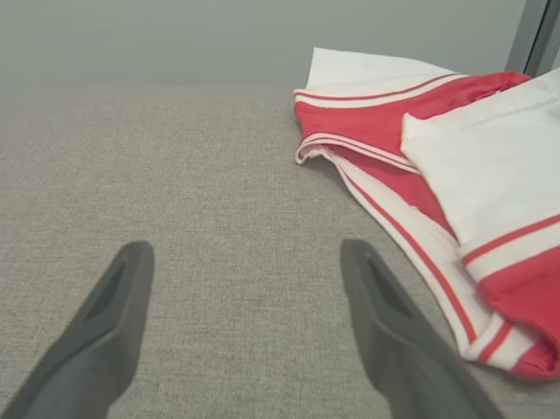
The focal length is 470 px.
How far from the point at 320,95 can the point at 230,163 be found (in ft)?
0.324

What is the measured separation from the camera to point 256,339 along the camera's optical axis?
0.620 feet

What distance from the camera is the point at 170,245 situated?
0.754 ft

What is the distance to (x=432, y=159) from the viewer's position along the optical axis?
0.894ft

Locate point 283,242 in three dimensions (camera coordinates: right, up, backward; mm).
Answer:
(2, -16, -232)

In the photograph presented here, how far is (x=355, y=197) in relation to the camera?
254 mm

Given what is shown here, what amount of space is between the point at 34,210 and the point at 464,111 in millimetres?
258

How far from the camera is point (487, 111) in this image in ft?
0.944

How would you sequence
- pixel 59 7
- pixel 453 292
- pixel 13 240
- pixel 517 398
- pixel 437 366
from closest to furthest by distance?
pixel 437 366 → pixel 517 398 → pixel 453 292 → pixel 13 240 → pixel 59 7

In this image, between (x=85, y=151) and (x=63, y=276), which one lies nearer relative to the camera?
(x=63, y=276)

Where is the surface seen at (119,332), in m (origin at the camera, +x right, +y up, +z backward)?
(-0.026, -0.020, -0.078)

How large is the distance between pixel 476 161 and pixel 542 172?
0.104 feet

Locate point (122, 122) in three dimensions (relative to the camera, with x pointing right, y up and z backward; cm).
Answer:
(-11.7, 6.4, -34.5)

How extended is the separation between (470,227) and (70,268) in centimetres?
18.5

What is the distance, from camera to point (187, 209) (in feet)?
0.829

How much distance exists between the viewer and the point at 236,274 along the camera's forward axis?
0.706 ft

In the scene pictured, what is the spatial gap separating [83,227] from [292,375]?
134 mm

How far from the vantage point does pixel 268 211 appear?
0.822 feet

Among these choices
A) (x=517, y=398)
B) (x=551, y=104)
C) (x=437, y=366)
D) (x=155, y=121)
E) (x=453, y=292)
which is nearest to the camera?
(x=437, y=366)

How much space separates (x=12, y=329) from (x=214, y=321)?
8.4cm

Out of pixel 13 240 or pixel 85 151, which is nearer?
pixel 13 240

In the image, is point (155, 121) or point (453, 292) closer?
point (453, 292)

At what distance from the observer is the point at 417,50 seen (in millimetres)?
652
